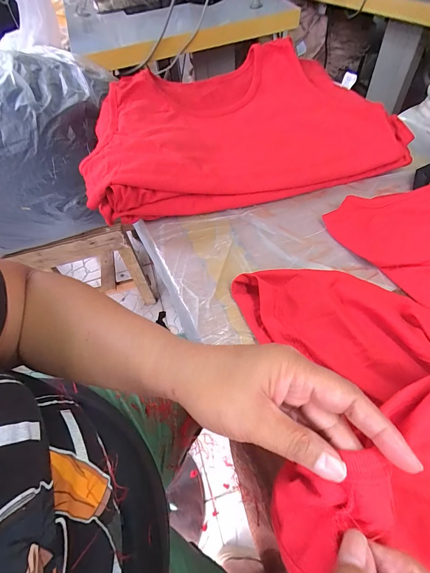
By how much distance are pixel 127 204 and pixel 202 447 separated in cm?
75.6

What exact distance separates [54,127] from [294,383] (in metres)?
0.619

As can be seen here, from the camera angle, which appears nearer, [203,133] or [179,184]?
[179,184]

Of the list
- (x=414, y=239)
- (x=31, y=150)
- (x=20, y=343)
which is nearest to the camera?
(x=20, y=343)

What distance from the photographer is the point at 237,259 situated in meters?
0.400

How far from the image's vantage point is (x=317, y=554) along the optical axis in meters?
0.160

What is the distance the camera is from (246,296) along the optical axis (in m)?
0.358

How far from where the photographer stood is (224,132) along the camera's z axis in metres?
0.536

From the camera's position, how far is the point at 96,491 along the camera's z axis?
21.8 cm

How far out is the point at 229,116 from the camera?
1.865 feet

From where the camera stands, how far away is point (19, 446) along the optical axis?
0.551 feet

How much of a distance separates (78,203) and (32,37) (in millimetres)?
358

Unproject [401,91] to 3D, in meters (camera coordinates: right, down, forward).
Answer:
(0.556, -0.584, 0.861)

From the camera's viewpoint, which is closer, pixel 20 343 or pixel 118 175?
pixel 20 343

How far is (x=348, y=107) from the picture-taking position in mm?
504

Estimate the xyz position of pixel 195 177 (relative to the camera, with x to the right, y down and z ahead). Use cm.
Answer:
(-3.0, -16.4, 43.3)

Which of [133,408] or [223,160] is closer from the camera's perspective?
[133,408]

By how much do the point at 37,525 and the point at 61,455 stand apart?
59 millimetres

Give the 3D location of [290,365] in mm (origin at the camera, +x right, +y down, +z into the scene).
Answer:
(43, 46, 166)

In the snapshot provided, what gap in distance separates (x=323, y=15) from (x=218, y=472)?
4.823 ft

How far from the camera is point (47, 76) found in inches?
23.20

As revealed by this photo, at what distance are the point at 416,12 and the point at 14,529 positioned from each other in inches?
45.21

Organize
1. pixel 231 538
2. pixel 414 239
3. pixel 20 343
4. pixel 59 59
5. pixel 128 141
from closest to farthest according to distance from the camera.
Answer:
pixel 20 343
pixel 414 239
pixel 128 141
pixel 59 59
pixel 231 538
